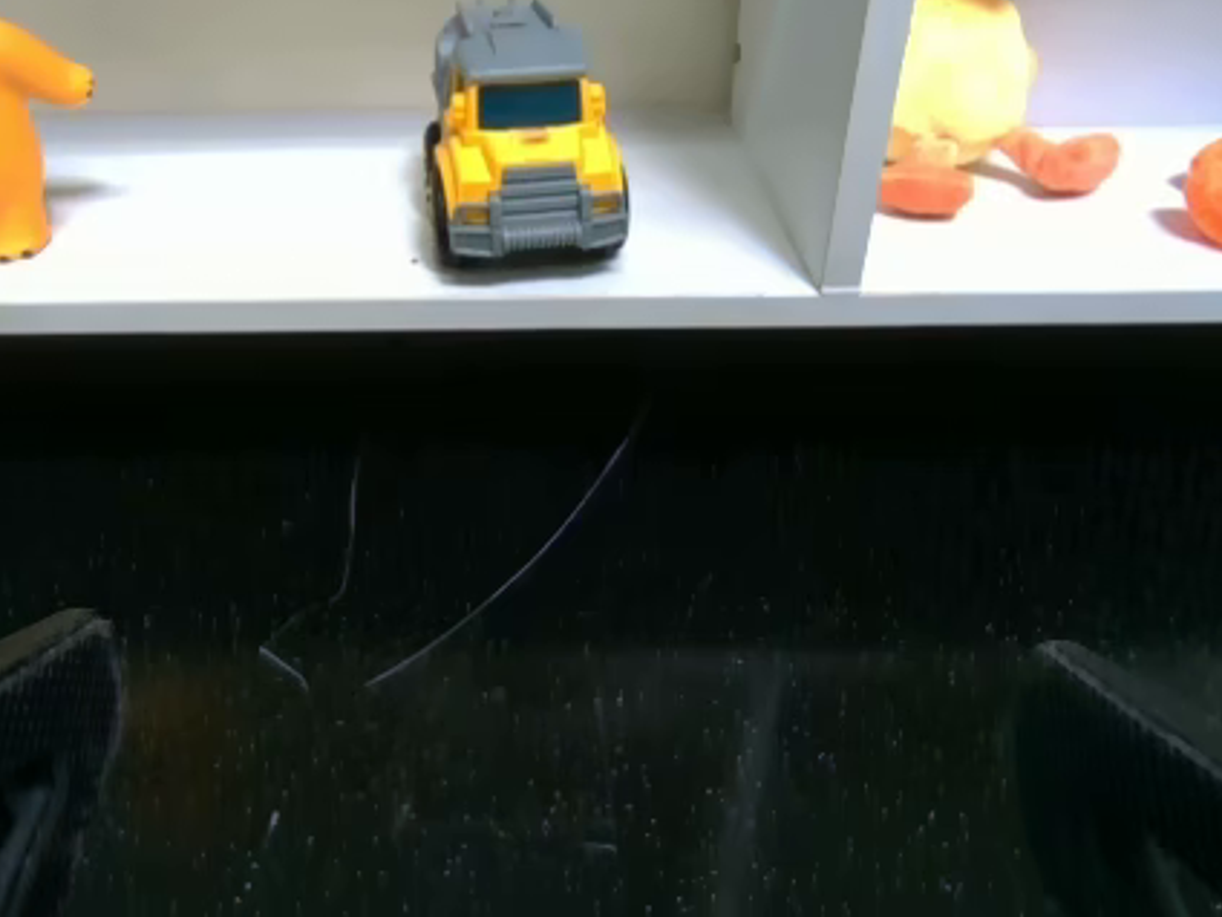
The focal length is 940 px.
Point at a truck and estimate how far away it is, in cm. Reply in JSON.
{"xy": [525, 165], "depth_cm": 28.5}
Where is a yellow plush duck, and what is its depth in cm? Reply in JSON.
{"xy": [969, 67], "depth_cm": 32.8}
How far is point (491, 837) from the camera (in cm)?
24.1
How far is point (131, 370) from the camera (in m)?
0.442
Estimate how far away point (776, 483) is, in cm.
36.1
